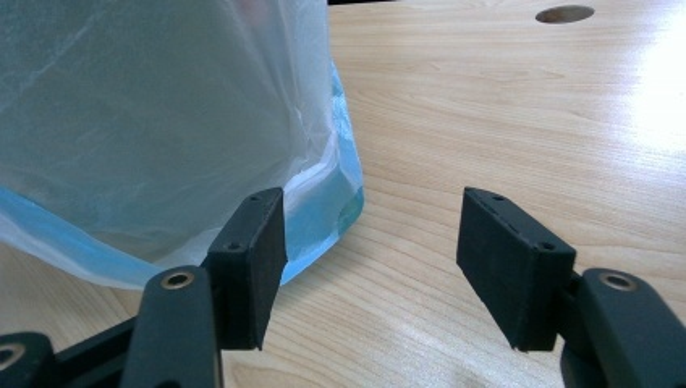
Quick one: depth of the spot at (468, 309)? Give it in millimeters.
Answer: I'd say 144 millimeters.
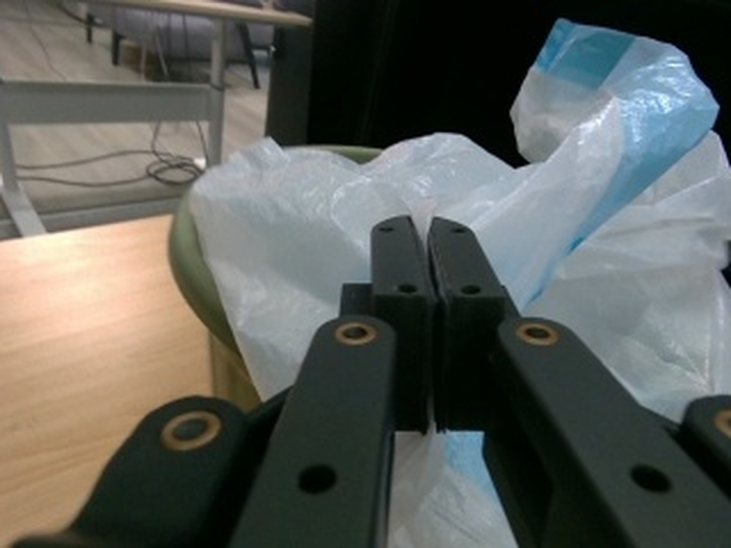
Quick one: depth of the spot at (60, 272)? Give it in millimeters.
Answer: I'd say 464 millimeters.
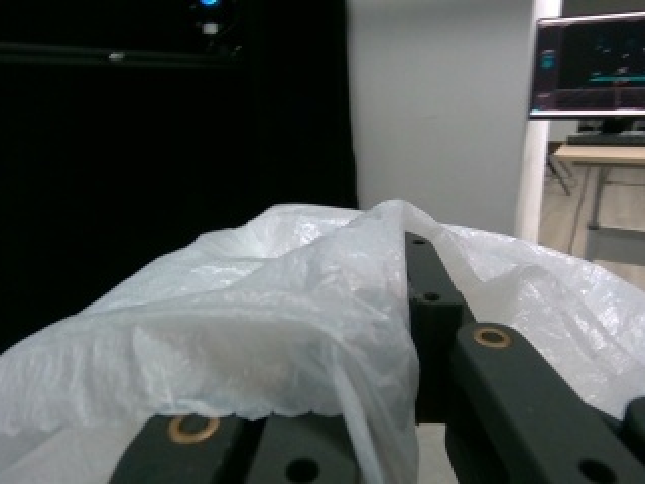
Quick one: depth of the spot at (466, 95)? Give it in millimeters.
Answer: I'd say 1665 millimeters.
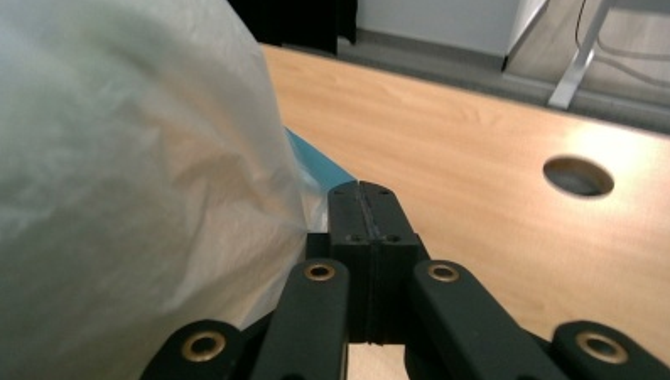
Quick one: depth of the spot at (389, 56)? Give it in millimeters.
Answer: I'd say 1762 millimeters.
